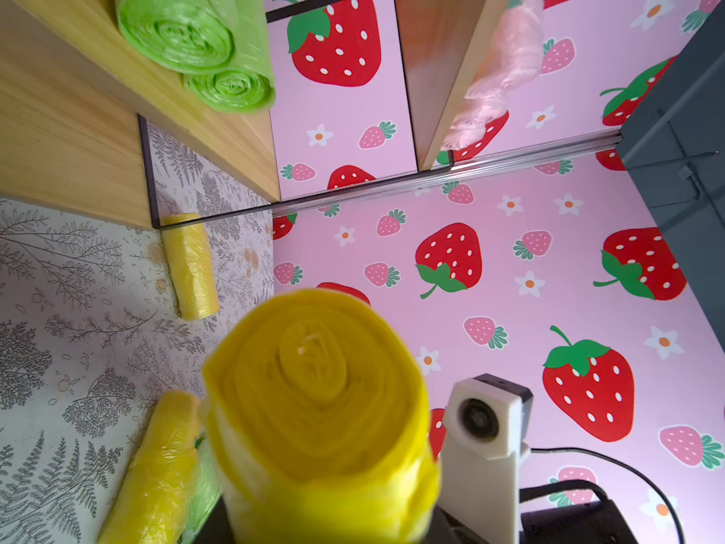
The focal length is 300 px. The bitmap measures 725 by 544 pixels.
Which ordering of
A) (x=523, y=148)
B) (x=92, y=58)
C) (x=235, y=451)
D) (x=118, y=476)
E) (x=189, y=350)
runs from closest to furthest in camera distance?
1. (x=235, y=451)
2. (x=92, y=58)
3. (x=118, y=476)
4. (x=189, y=350)
5. (x=523, y=148)

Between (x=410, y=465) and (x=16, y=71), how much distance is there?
387mm

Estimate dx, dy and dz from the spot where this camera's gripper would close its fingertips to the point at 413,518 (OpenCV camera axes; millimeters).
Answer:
(22, -2, -25)

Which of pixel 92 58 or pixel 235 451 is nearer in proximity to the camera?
pixel 235 451

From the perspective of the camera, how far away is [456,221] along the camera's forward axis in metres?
0.845

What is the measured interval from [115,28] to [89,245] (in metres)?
0.225

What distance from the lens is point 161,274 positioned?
36.5cm

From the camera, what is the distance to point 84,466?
0.231 metres

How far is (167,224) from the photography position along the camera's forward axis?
1.178ft

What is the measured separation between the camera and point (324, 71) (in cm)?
59.6

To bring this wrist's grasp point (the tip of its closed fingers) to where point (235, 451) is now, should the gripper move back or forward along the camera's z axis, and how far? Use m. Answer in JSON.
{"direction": "back", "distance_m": 0.030}

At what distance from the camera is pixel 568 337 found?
72.1cm

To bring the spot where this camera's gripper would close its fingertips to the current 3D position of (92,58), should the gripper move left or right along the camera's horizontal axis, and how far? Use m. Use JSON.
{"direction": "left", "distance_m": 0.100}

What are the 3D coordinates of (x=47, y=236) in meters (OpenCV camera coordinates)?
(-0.271, -0.029, 0.234)

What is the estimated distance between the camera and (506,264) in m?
0.791

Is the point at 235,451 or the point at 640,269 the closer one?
the point at 235,451

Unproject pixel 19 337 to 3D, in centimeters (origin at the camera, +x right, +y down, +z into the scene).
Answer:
(-26.0, 4.6, 20.1)

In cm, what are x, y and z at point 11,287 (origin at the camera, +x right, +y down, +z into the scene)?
(-26.6, 1.0, 20.2)

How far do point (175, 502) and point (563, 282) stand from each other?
83.4 centimetres

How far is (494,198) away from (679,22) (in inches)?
15.69

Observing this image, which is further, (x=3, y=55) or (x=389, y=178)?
(x=389, y=178)

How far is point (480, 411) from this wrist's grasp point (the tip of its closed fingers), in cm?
11.9

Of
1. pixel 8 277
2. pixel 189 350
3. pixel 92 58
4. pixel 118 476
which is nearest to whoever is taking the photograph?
pixel 92 58

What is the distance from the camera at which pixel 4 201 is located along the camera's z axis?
20.7cm

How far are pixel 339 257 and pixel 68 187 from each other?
0.623 meters

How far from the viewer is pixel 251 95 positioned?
19.8cm

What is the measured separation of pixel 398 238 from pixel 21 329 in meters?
0.741
